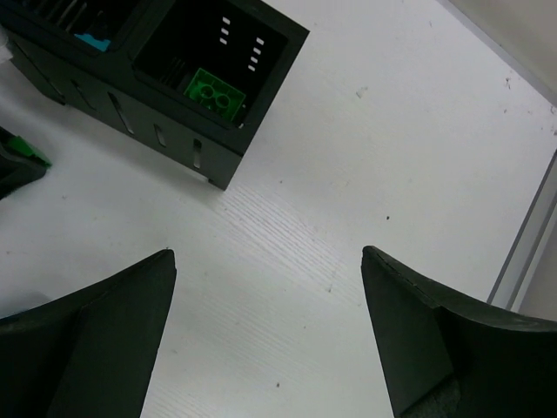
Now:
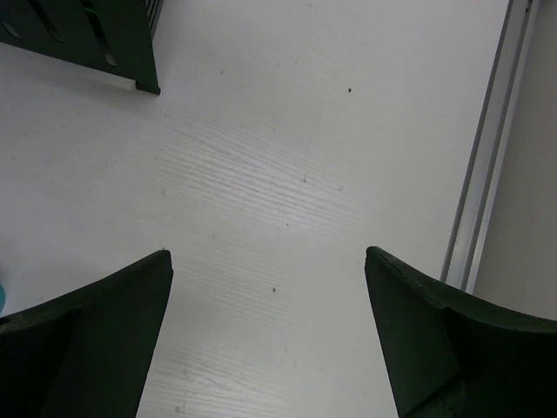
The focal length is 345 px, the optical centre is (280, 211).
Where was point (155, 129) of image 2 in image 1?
[214, 218]
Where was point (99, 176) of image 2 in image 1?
[158, 248]
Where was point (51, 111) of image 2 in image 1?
[136, 186]
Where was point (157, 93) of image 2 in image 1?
[224, 189]
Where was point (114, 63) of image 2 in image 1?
[198, 166]
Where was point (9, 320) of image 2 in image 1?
on the gripper
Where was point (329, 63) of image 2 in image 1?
[375, 191]
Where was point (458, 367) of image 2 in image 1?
on the gripper
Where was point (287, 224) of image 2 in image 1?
[304, 326]
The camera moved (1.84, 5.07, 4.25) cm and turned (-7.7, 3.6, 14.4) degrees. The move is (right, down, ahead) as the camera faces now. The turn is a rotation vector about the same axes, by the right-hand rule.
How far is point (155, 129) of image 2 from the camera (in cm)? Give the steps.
Same point in image 1: (214, 218)
Lens distortion: small
Corrected for the turn = (214, 218) rotated by (7.7, -3.6, -14.4) degrees = (189, 191)
Shift in y = 191 - 129 = 62 px
Pixels from centre = 191 - 211 = -20 px
Depth = (focal length × move down - pixels from centre × move ahead) / shift = (345 × 5.07 - (-20) × 4.25) / 62 = (1749.15 - (-85)) / 62 = 1834.15 / 62 = 29.6 cm
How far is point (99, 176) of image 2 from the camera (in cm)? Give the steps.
Same point in image 1: (158, 248)
Lens distortion: small
Corrected for the turn = (158, 248) rotated by (7.7, -3.6, -14.4) degrees = (142, 235)
Shift in y = 235 - 176 = 59 px
Pixels from centre = 235 - 211 = 24 px
Depth = (focal length × move down - pixels from centre × move ahead) / shift = (345 × 5.07 - 24 × 4.25) / 59 = (1749.15 - 102) / 59 = 1647.15 / 59 = 27.9 cm
